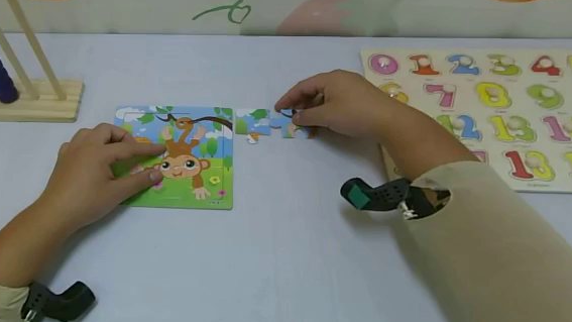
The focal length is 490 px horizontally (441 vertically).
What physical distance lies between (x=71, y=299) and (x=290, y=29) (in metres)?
0.481

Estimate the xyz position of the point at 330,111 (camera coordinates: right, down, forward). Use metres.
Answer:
(0.048, -0.060, 0.548)

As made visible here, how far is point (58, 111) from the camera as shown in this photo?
573mm

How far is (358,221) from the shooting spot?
56.6 centimetres

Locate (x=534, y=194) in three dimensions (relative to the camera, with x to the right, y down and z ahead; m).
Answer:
(0.254, 0.034, 0.599)

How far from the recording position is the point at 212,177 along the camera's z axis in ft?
1.835

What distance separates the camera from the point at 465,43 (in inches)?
28.05

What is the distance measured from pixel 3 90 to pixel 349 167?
0.436 meters

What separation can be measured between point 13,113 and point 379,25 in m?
0.514

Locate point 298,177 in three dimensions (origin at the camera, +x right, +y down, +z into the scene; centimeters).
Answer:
(1.2, 2.0, 58.1)

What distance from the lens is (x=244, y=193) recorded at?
558 millimetres

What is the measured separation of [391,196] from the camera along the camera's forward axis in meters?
0.495

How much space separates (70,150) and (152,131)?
0.354ft

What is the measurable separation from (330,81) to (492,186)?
7.83 inches

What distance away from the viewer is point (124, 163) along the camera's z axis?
22.03 inches

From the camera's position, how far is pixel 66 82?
60.2cm

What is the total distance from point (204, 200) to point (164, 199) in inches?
1.72

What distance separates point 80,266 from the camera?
48.3 centimetres
